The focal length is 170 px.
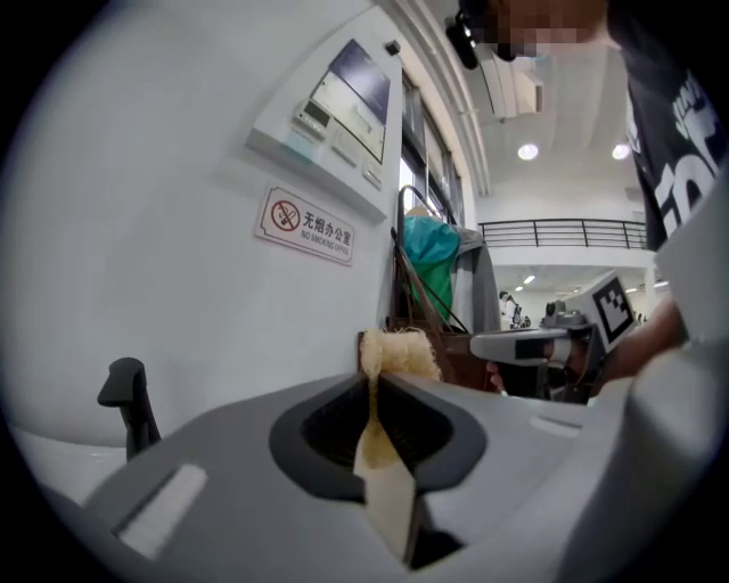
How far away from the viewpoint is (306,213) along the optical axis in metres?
0.350

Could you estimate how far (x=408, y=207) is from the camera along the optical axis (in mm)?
664

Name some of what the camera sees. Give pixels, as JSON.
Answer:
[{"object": "black ribbed teardrop hollow", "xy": [426, 436]}]

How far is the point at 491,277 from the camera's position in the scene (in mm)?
526

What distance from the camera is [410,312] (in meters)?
0.490

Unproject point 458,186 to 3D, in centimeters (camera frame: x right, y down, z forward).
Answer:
(227.0, -259.6, 358.1)

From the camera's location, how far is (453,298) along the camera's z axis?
0.571m

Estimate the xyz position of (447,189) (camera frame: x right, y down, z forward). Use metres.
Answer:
(1.171, -1.479, 2.166)

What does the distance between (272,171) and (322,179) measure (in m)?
0.114

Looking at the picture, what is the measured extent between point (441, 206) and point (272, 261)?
2.488 meters

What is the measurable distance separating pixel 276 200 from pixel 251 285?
0.562 ft

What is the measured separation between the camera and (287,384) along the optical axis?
0.314 meters

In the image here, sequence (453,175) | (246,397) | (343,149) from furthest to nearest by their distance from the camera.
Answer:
(453,175) > (343,149) > (246,397)

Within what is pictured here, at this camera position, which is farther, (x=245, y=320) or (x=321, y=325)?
(x=321, y=325)

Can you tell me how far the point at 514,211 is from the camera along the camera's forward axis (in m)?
3.374

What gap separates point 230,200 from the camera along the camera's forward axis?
22.8 centimetres

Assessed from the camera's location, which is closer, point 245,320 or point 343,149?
point 245,320

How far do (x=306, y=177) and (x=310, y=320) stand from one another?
0.324 metres
